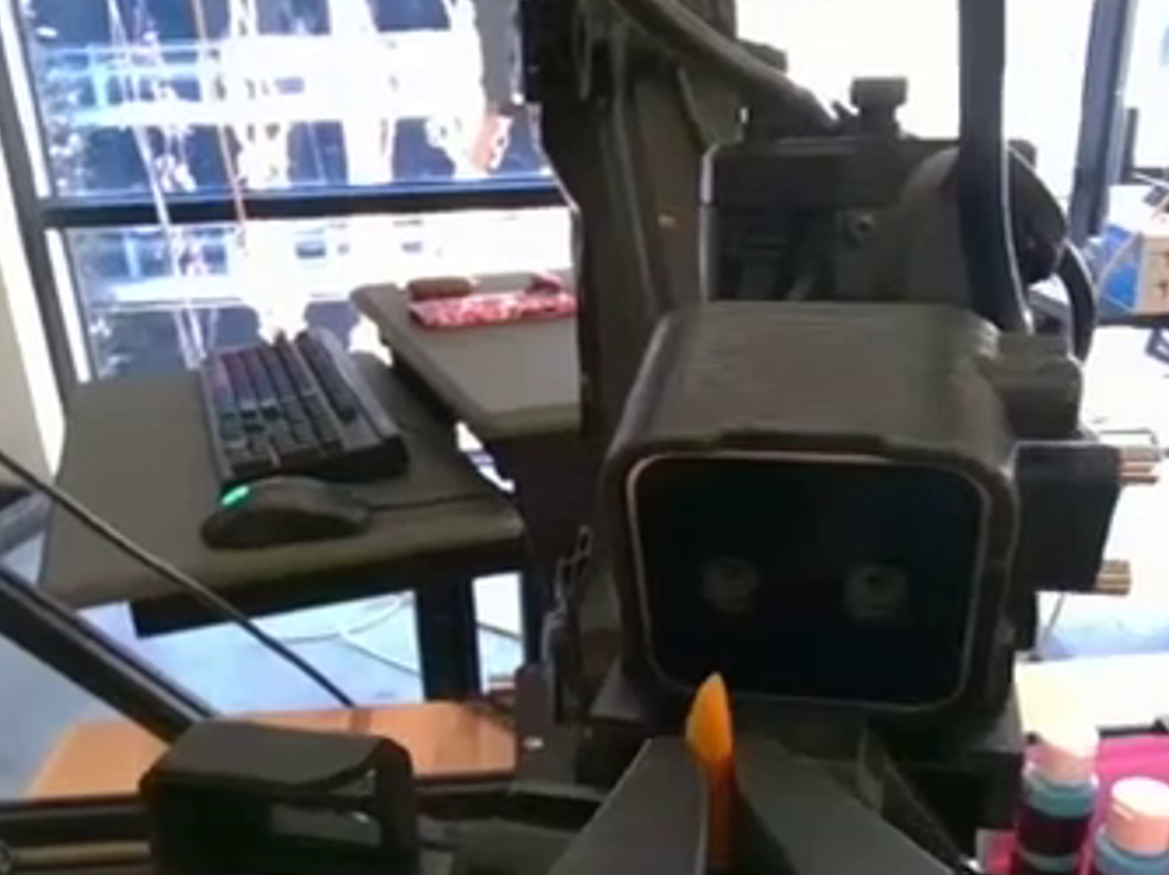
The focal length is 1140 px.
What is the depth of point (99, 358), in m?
3.379
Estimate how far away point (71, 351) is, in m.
3.337
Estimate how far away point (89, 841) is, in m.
0.606
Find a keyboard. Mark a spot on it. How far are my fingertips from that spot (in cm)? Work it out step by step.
Where the fingertips would meet: at (728, 778), depth ≈ 10.9 cm
Keyboard: at (295, 411), depth ≈ 103.7 cm
Ahead = object depth − fingertip depth = 103.7 − 10.9 = 92.8 cm
Right of the fingertips ≈ -30.4 cm
Down from the fingertips ≈ -17.7 cm
Total distance = √(ahead² + right² + down²) = √(92.8² + (-30.4)² + (-17.7)²) = 99.2 cm
